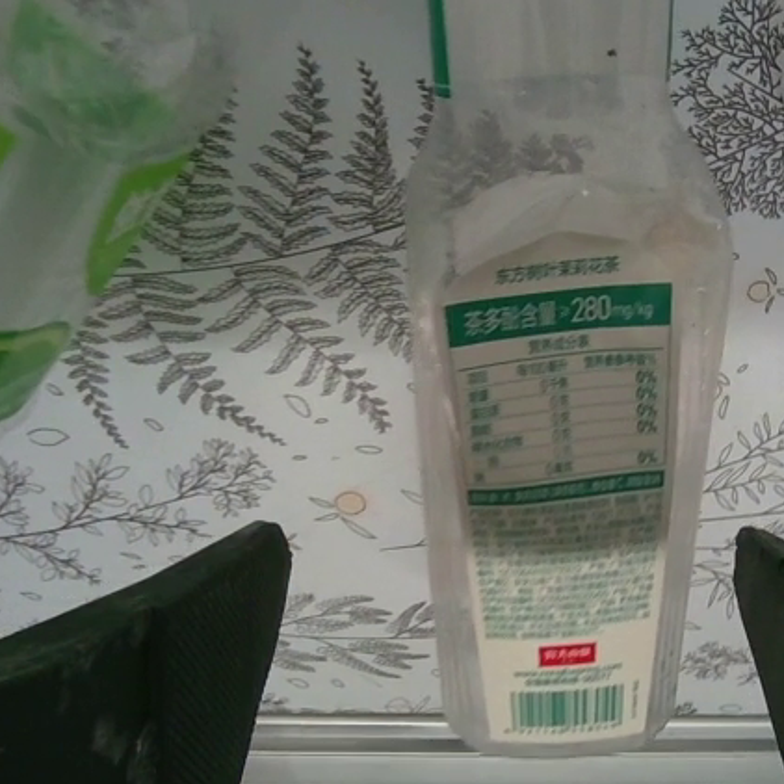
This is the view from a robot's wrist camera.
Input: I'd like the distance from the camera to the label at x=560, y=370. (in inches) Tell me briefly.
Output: Measured from the camera, the label at x=560, y=370 is 5in away.
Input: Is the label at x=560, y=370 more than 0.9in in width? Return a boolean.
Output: true
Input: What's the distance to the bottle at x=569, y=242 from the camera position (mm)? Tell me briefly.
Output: The bottle at x=569, y=242 sits 121mm from the camera.
